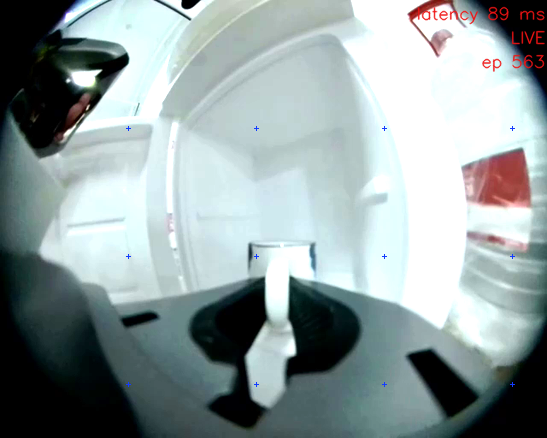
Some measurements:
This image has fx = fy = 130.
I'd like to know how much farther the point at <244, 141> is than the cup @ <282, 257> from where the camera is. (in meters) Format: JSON {"value_m": 0.125}
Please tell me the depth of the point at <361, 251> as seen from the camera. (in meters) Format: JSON {"value_m": 0.188}
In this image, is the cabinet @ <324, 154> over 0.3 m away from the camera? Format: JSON {"value": false}
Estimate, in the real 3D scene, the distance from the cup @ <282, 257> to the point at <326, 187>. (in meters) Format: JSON {"value_m": 0.163}
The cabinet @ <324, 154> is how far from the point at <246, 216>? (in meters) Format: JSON {"value_m": 0.197}
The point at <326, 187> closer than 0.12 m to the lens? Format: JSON {"value": false}
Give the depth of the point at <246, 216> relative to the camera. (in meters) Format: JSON {"value_m": 0.270}
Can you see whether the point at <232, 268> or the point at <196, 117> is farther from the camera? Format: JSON {"value": "point at <232, 268>"}
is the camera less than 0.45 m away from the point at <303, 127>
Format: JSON {"value": true}
